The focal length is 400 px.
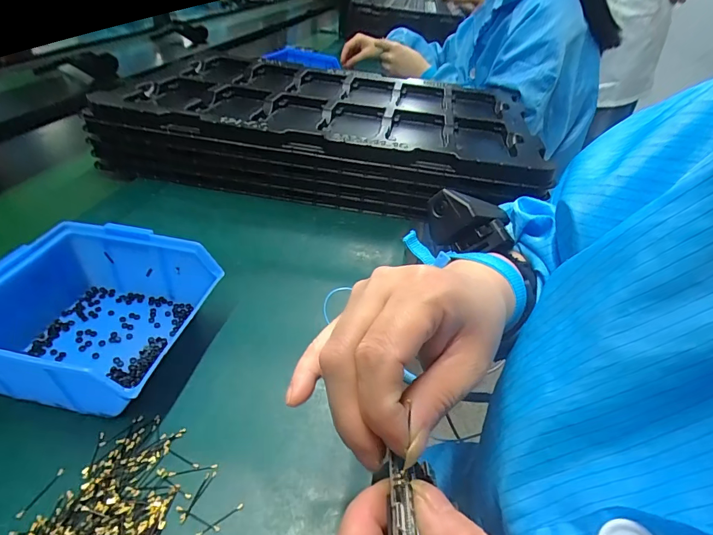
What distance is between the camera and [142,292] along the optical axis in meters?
0.343

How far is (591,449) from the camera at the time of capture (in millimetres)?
169

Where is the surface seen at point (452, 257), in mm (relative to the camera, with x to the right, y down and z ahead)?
(59, -6, 242)

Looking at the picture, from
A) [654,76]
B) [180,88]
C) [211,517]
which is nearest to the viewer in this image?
[211,517]

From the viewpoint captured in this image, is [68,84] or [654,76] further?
[654,76]

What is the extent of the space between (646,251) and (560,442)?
0.090 metres

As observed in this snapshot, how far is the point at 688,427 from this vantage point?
15.4 cm

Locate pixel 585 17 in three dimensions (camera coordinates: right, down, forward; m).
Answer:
(0.378, -0.412, 0.653)

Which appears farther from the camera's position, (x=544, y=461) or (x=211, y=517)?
(x=211, y=517)

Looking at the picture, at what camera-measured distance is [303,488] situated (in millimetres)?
234

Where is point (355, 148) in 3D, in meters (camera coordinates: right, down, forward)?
(-0.001, -0.135, 0.449)

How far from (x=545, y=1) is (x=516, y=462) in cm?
74.5

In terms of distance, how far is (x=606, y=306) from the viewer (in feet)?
0.578

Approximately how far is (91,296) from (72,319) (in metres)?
0.029

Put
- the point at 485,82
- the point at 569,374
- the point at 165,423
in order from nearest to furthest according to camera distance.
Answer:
the point at 569,374 < the point at 165,423 < the point at 485,82

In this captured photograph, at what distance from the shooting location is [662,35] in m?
1.323

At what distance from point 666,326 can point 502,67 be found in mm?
675

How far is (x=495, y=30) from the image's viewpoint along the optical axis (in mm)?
732

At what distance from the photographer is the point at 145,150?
1.608ft

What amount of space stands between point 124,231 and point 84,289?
77 mm

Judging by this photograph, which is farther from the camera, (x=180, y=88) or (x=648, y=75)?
(x=648, y=75)

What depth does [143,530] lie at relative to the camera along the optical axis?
0.694 ft

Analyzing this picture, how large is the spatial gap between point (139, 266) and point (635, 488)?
1.136ft
